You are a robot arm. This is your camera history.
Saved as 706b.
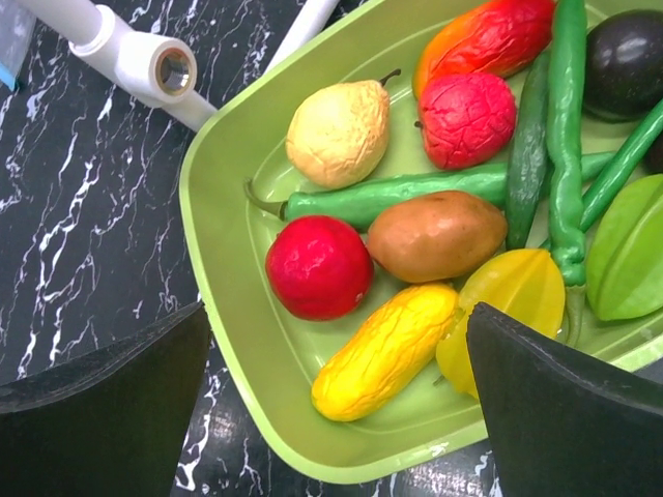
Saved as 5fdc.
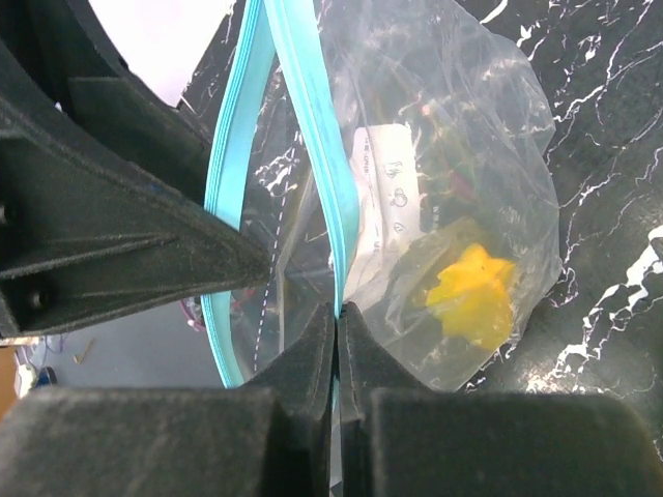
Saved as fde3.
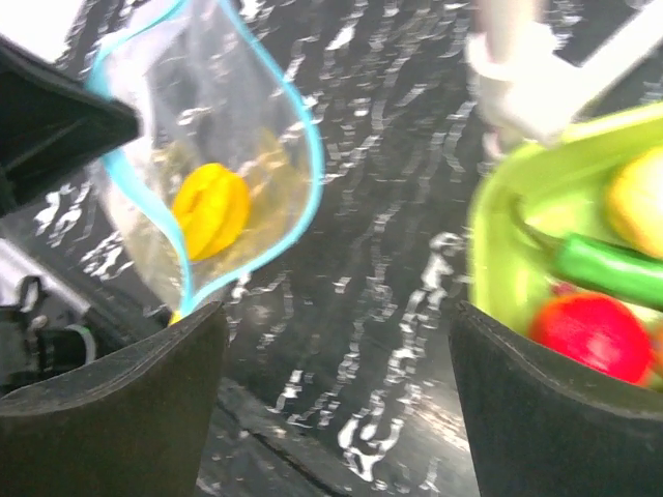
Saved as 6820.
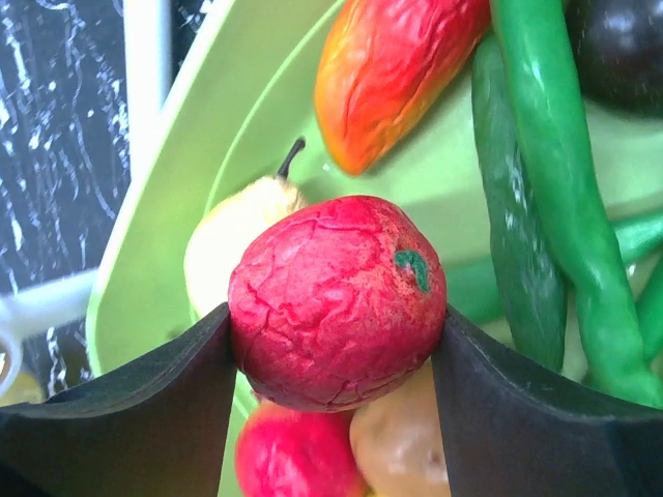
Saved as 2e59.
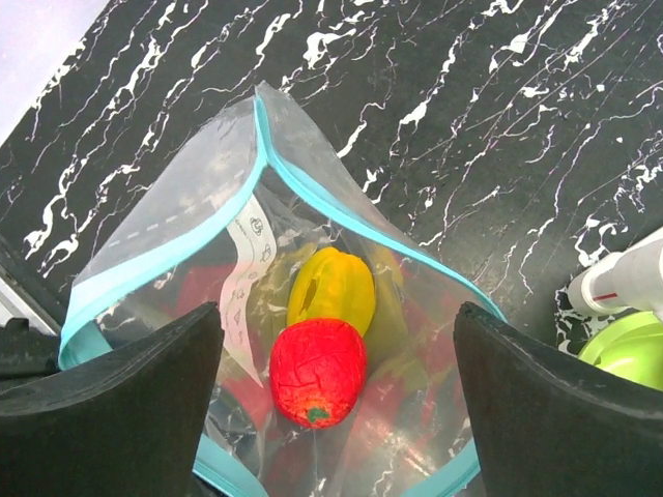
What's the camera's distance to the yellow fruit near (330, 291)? 31.2 centimetres
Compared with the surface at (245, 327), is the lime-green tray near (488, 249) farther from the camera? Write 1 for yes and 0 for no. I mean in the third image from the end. 0
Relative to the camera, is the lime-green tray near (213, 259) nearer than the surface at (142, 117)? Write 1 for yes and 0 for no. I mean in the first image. 1
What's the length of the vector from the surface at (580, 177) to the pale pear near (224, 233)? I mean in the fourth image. 14.4 centimetres
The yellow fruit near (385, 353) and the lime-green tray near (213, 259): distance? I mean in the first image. 13.7 centimetres
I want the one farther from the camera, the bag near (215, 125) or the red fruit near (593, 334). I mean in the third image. The bag
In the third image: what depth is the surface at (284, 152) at 44.8 centimetres
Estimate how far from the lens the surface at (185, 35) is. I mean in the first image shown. 49.7 centimetres
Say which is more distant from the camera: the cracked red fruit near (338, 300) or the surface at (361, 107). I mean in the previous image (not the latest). The surface at (361, 107)
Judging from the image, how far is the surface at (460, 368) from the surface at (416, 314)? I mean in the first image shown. 4.2 centimetres
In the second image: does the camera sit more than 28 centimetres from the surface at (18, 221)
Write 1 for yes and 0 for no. 0
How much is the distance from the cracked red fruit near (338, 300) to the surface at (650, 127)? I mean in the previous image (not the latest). 15.0 centimetres
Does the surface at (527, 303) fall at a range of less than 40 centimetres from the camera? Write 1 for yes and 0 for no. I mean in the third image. 1
